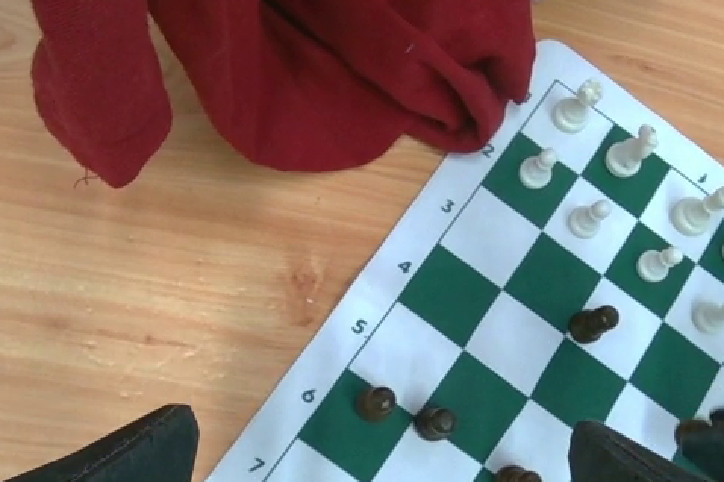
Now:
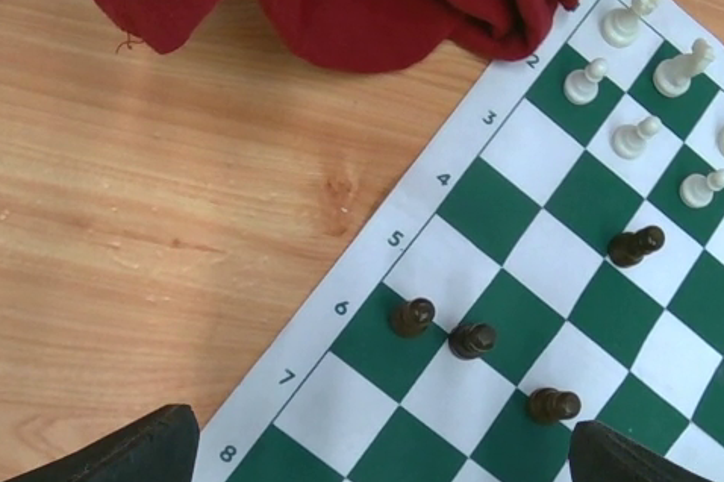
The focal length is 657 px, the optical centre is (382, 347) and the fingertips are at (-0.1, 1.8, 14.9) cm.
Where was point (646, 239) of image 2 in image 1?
[601, 317]
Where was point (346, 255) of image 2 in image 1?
[312, 344]
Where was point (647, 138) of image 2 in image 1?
[600, 220]
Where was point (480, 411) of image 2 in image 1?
out of view
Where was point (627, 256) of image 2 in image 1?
[587, 333]
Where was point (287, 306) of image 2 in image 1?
[256, 396]
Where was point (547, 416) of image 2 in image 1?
out of view
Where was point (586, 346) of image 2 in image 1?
[550, 422]
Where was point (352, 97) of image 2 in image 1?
[315, 193]
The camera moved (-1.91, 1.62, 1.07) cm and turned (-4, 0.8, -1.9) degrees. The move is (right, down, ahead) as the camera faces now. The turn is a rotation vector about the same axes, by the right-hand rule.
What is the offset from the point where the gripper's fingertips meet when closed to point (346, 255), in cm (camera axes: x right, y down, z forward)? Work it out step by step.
In image 1: (312, 344)
Lens distortion: small
Corrected for the turn = (312, 344) rotated by (4, -0.8, 1.9) degrees = (303, 296)
Disparity in x = 303 − 346 = -43 px
Pixels from centre = 303 − 382 = -79 px
Depth = (focal length × move right − pixels from centre × move ahead) ÷ disparity = (657 × (-1.91) − (-79) × 1.07) ÷ (-43) = (-1254.87 − (-84.53)) ÷ (-43) = -1170.34 ÷ (-43) = 27.2 cm
Right of the camera = (x − centre x) × depth ÷ focal length = (346 − 382) × 27.2 ÷ 657 = -1.5 cm
Down from the camera = (y − centre y) × depth ÷ focal length = (255 − 347) × 27.2 ÷ 657 = -3.8 cm
Offset = (right, down, depth) − fingertips = (-1.5, -3.8, 27.2) − (-0.1, 1.8, 14.9) = (-1.4, -5.6, 12.3) cm
Between the fingers? no
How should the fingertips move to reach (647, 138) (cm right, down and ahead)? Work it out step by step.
In image 1: (600, 220)
Lens distortion: small
Corrected for the turn = (600, 220) rotated by (4, -0.8, 1.9) degrees = (598, 180)
Disparity in x = 598 − 647 = -49 px
Pixels from centre = 598 − 382 = 216 px
Depth = (focal length × move right − pixels from centre × move ahead) ÷ disparity = (657 × (-1.91) − 216 × 1.07) ÷ (-49) = (-1254.87 − 231.12) ÷ (-49) = -1485.99 ÷ (-49) = 30.3 cm
Right of the camera ≈ 12.3 cm
Down from the camera ≈ -9.7 cm
Offset = (right, down, depth) − fingertips = (12.3, -9.7, 30.3) − (-0.1, 1.8, 14.9) = (12.4, -11.5, 15.4) cm
Between the fingers? no
